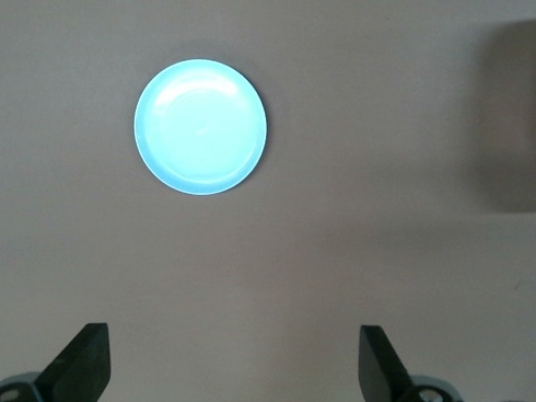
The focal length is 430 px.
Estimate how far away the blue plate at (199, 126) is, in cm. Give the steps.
Actual size ≈ 18.6 cm
Edges: (200, 59), (200, 194)
Size in pixels = 194 − 59 = 135 px
Distance from the camera = focal length × actual size ÷ size in pixels = 430 × 18.6 ÷ 135 = 59.2 cm
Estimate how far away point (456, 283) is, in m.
0.617
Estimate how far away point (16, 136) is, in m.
0.624
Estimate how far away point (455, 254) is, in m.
0.610
